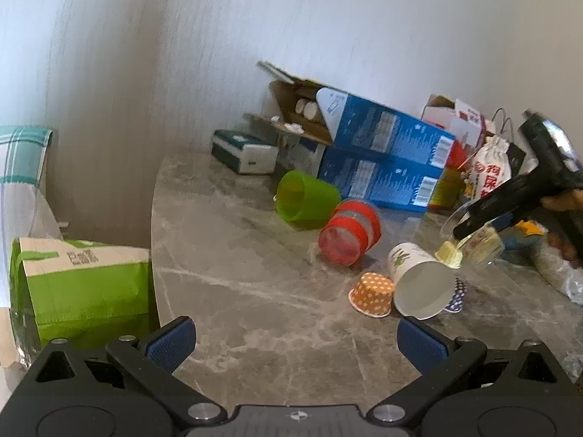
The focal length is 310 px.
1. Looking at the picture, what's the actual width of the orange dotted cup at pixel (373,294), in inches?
1.9 inches.
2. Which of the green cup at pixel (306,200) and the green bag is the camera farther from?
The green cup.
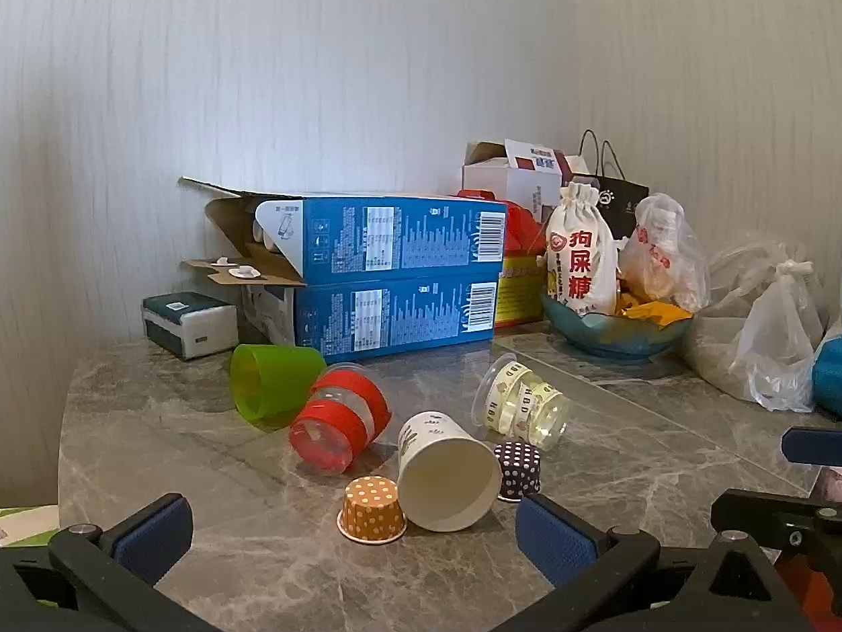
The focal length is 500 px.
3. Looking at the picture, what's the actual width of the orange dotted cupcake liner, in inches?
1.6 inches.
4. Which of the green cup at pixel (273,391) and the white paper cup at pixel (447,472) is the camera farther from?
The green cup.
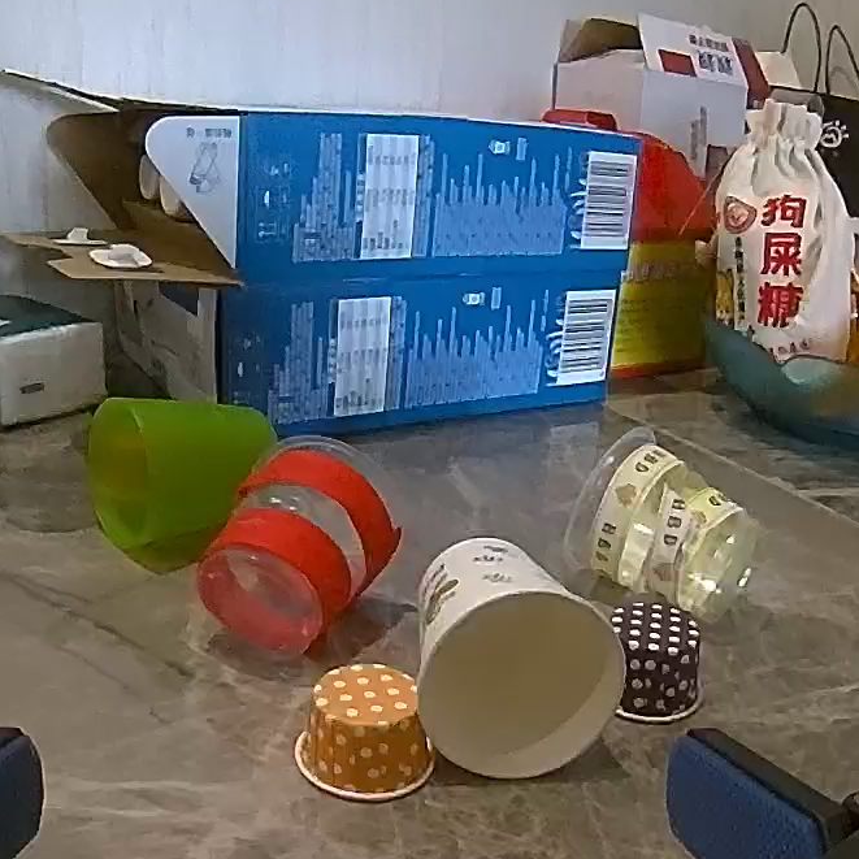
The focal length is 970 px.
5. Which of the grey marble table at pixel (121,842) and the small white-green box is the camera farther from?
The small white-green box.
